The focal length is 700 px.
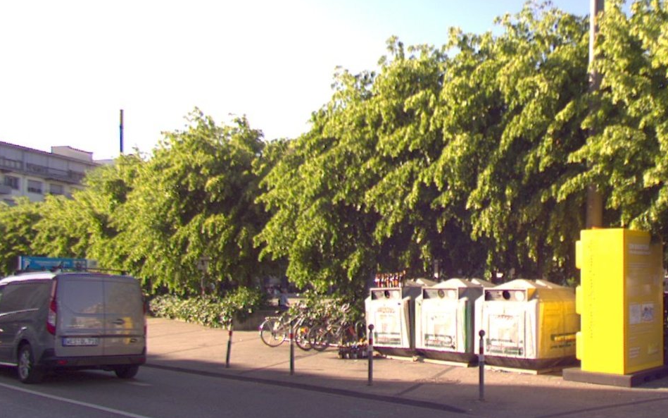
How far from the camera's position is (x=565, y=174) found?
13089 mm

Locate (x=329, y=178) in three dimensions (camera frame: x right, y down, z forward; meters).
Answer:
(-0.08, -0.71, 17.51)

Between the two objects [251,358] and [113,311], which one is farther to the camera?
[251,358]

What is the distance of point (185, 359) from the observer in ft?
53.5

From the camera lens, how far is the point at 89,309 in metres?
11.4

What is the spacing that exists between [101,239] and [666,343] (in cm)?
3238

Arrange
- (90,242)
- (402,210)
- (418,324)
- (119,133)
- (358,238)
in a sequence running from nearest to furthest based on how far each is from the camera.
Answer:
(418,324)
(402,210)
(358,238)
(119,133)
(90,242)

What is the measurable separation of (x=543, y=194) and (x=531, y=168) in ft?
2.58

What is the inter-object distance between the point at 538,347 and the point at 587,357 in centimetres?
98

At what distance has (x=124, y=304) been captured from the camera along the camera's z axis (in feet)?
38.4

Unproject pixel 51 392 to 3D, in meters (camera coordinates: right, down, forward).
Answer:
(-4.08, 2.64, 10.90)

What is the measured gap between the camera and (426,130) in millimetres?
14954

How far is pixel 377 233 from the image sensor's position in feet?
54.7

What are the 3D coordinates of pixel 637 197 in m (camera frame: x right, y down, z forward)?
(5.03, -0.23, 11.13)

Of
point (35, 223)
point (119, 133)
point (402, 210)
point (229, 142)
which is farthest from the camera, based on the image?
point (35, 223)

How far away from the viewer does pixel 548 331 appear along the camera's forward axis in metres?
11.6

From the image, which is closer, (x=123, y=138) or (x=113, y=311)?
(x=113, y=311)

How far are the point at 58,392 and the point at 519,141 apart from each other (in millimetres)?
9010

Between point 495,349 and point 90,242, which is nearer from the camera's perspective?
point 495,349

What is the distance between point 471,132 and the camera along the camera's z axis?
47.3 ft

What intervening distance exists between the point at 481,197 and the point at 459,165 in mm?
1031

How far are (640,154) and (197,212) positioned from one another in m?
19.1

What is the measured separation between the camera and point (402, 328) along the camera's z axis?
14122 millimetres
